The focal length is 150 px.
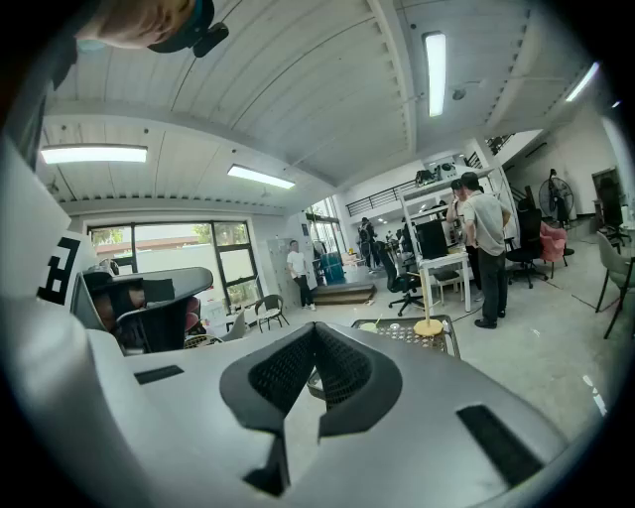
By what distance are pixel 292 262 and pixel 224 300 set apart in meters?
1.793

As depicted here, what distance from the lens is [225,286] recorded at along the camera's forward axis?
307.8 cm

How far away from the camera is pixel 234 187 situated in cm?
265.3

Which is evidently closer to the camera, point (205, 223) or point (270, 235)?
point (205, 223)

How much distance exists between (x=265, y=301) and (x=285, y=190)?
2.591 m

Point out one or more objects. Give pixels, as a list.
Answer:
- cup [369,326]

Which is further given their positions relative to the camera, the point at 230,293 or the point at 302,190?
the point at 302,190

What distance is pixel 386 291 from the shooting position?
3138mm

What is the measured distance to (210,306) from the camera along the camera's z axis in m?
2.230

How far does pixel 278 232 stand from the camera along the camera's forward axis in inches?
174.82

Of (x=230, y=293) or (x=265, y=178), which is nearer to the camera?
(x=265, y=178)

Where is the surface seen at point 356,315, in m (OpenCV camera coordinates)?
(0.684, 1.131, 2.525)

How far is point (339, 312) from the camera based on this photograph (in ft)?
9.334

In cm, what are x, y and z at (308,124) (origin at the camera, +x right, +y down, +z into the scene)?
(-14.2, -174.1, 168.4)

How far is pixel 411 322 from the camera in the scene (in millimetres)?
809

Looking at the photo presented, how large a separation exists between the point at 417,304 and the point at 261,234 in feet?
12.719

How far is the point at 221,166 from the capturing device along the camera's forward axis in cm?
194.8

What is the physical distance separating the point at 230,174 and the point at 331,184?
7.765 ft
